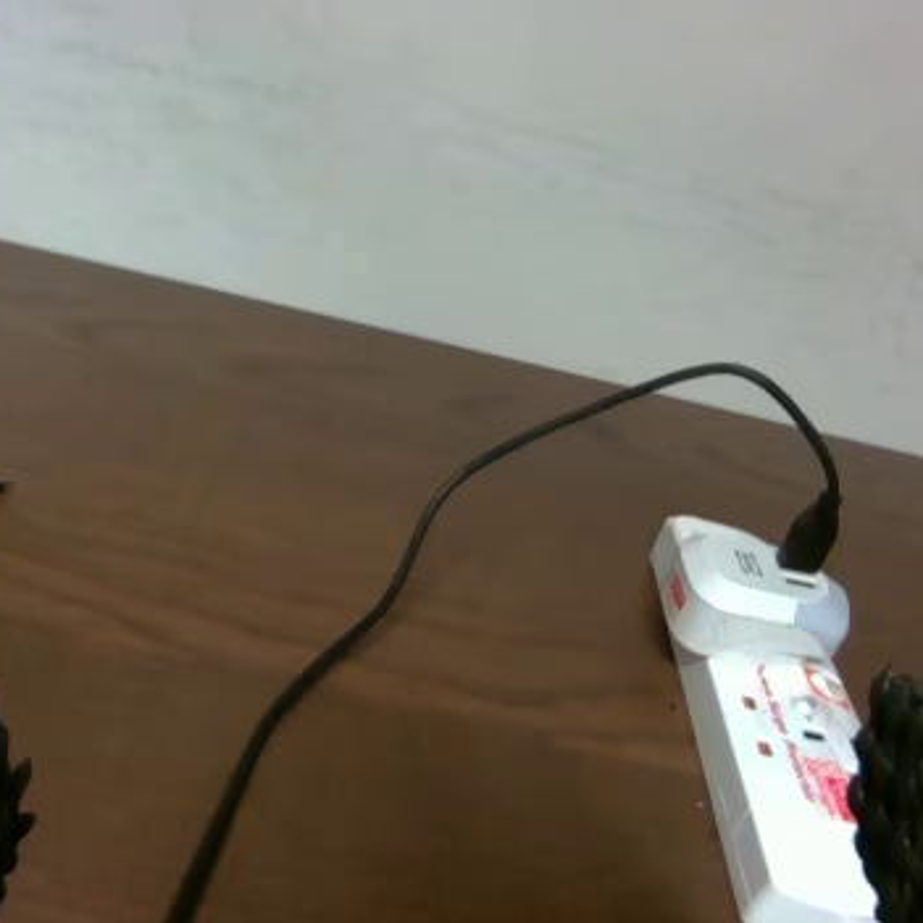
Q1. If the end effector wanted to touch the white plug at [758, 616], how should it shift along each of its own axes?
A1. right: 13.3cm, down: 12.3cm, forward: 21.3cm

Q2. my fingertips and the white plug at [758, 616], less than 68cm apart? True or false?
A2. true

